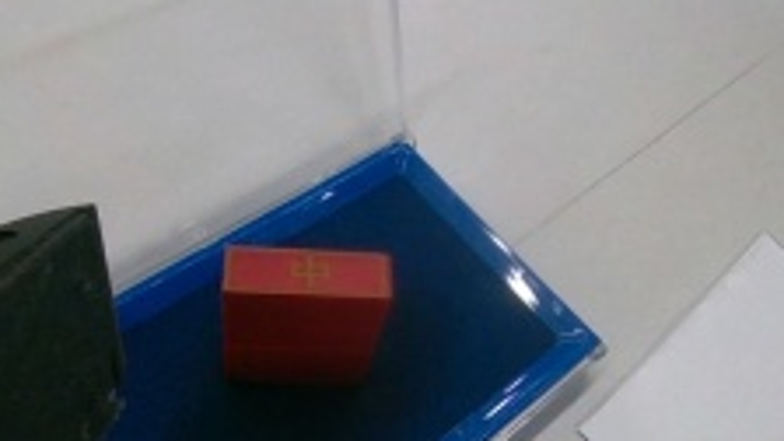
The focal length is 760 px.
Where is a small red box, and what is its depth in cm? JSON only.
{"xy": [309, 295], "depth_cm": 14.6}
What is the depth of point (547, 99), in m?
0.270
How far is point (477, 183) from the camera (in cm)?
24.3
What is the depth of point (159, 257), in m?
0.206
